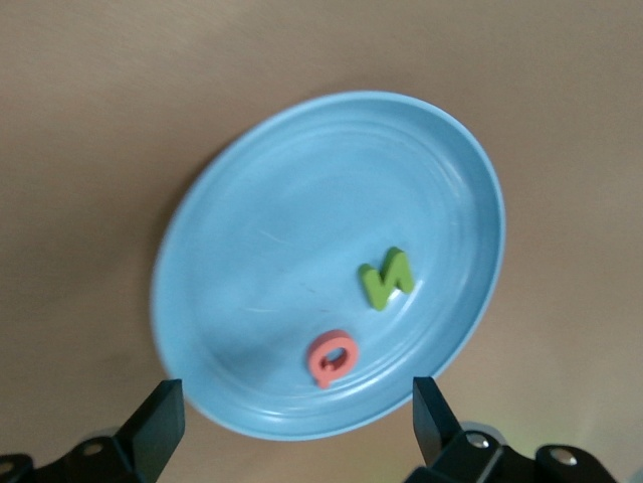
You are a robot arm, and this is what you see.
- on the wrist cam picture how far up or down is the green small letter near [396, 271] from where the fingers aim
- up: 3.6 cm
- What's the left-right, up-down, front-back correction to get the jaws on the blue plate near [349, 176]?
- right: 2.4 cm, up: 8.9 cm, forward: 4.7 cm
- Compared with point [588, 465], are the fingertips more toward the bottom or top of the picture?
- top
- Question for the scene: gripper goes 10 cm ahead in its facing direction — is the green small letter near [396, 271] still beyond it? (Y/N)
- N
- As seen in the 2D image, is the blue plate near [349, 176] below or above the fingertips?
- above
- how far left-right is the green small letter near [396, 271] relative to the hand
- right: 5.4 cm
